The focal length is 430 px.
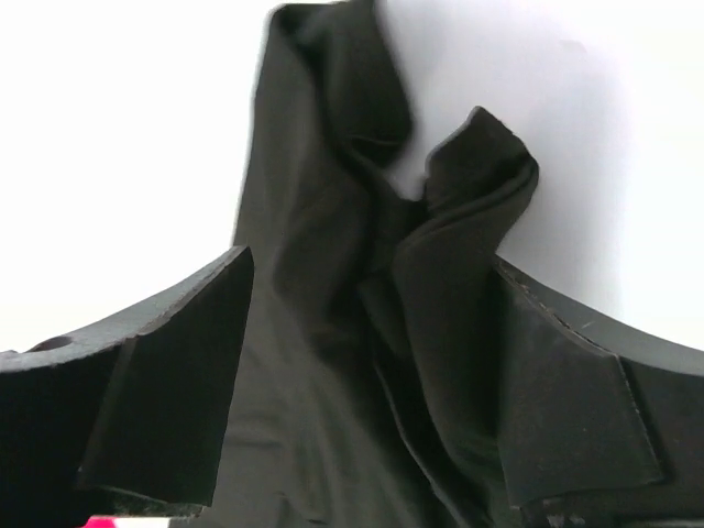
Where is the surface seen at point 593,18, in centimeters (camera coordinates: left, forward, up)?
(-8.2, 13.8, 7.9)

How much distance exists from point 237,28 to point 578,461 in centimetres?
20.4

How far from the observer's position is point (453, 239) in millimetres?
132

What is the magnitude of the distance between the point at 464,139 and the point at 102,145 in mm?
209

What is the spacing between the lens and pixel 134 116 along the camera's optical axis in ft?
0.72

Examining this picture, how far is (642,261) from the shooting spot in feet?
0.45

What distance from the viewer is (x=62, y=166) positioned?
9.82 inches

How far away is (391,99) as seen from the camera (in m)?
0.16

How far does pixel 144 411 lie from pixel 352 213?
98 millimetres

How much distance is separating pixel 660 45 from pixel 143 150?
243 mm

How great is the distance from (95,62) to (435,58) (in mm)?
157

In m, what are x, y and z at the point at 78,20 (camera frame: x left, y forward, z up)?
(0.117, 0.177, 0.099)

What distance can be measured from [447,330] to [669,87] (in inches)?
4.14

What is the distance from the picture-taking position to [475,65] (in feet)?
0.52

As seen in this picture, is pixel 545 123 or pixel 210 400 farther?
pixel 545 123

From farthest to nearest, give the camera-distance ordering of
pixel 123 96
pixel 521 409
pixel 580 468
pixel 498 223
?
pixel 123 96, pixel 498 223, pixel 521 409, pixel 580 468

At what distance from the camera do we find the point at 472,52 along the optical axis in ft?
0.52

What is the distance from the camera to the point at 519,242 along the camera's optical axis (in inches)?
6.11

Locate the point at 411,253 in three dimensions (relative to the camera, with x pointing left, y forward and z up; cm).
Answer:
(-2.0, 13.5, 0.0)

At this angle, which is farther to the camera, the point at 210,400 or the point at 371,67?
the point at 371,67

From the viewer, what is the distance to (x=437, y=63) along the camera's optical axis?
0.540 feet

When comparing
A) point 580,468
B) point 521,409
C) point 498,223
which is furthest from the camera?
point 498,223

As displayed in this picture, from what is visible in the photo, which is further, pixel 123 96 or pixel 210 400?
pixel 123 96
